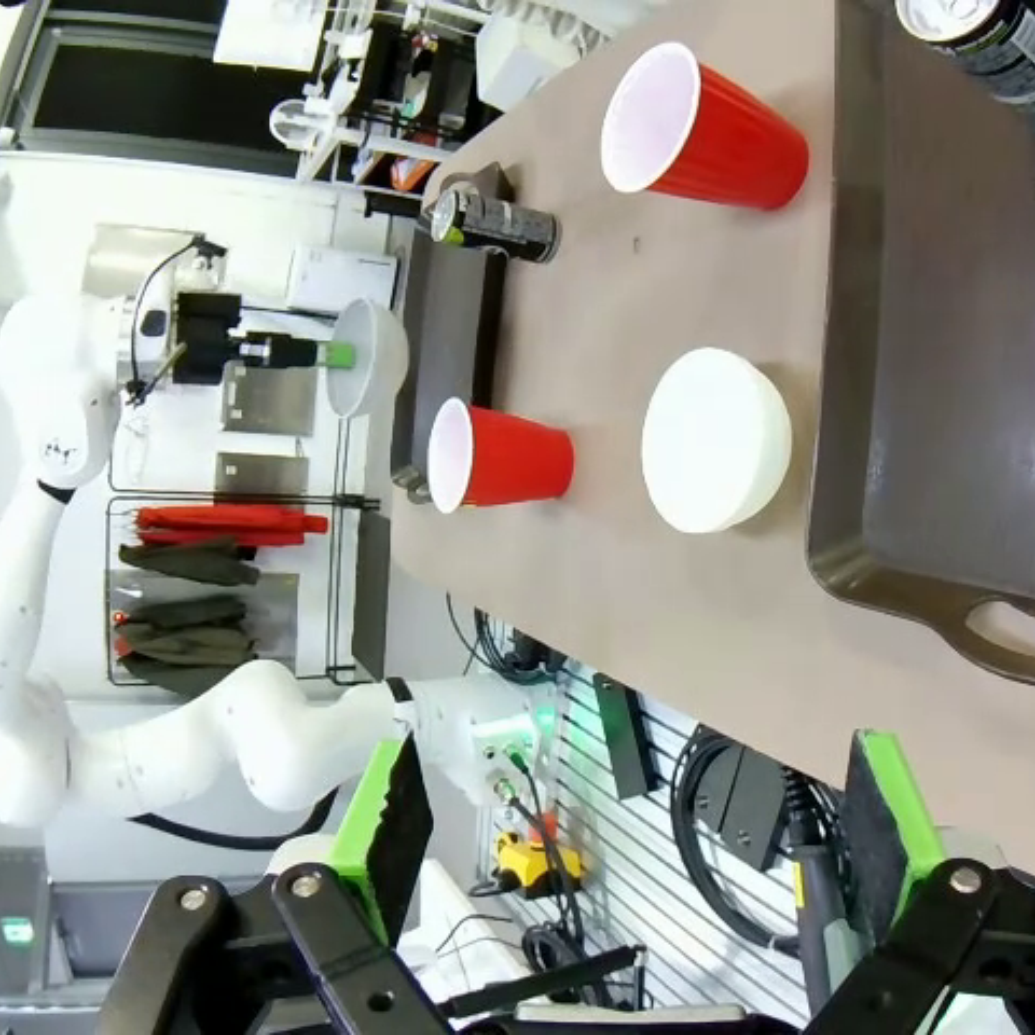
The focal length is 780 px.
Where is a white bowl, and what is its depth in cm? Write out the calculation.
Position in the image: (716, 425)
Endpoints: (716, 350), (716, 531)
Span in pixels = 531 - 350 = 181 px
Actual span: about 10.7 cm
Depth = focal length * actual span / span in pixels = 780 * 10.7 / 181 = 46.1 cm
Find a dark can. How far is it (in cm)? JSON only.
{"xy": [473, 221], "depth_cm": 66.8}
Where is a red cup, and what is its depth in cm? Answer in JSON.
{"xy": [688, 134], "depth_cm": 38.8}
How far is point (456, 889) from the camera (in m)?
1.137
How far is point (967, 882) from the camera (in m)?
0.090
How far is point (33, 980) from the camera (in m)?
2.556
